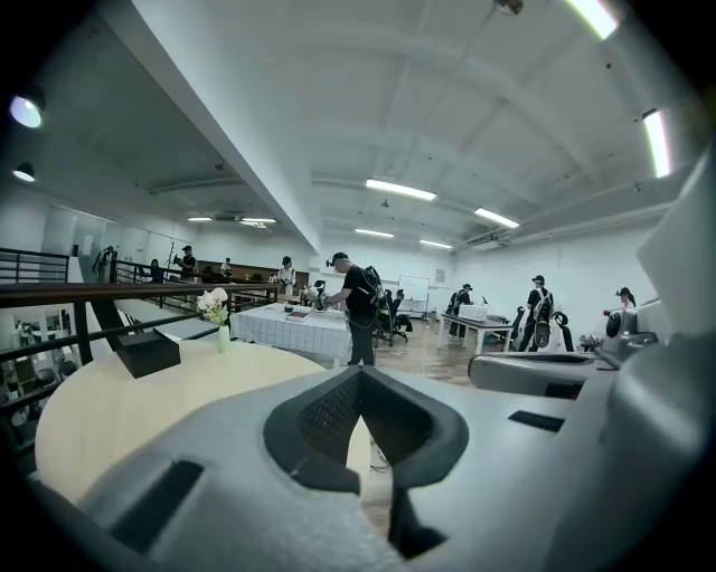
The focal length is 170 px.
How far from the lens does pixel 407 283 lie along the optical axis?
5.400m

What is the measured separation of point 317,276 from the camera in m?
5.505

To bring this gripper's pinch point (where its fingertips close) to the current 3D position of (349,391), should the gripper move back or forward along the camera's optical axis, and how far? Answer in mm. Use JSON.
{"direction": "back", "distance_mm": 23}

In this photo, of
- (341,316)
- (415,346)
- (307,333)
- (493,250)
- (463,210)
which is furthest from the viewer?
(493,250)

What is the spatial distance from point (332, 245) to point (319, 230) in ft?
2.111

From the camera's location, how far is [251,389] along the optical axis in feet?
1.469

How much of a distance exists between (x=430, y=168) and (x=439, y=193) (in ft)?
3.103

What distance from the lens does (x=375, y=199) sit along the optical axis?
4.069 m

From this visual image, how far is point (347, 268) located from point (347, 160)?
2.321m

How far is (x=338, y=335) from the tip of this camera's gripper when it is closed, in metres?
1.322

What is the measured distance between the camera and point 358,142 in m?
2.365

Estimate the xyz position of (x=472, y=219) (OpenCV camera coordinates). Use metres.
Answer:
(3.329, -1.829, 4.181)

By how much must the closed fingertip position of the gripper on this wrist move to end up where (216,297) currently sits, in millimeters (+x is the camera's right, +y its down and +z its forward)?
(-606, 12, 485)

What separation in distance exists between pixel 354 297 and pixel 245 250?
501.3cm

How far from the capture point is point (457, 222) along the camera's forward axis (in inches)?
182.65

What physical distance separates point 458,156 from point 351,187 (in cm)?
225.8

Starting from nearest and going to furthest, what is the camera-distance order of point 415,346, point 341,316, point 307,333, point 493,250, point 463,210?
point 307,333
point 341,316
point 415,346
point 463,210
point 493,250

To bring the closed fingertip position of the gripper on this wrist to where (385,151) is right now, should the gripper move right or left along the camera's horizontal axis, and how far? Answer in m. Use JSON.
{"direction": "right", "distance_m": 0.480}

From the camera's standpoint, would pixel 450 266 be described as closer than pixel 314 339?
No

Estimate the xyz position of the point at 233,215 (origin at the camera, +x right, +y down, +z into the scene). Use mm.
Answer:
(-3978, -2169, 4498)

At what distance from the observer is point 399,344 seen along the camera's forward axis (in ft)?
10.964

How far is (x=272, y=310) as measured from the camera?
1682 millimetres

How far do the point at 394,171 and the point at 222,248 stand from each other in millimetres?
5823

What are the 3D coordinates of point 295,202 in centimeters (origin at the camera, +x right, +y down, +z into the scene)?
(-111.1, -144.4, 279.0)

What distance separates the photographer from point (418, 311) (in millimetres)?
5415

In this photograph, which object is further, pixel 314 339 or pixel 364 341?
pixel 364 341
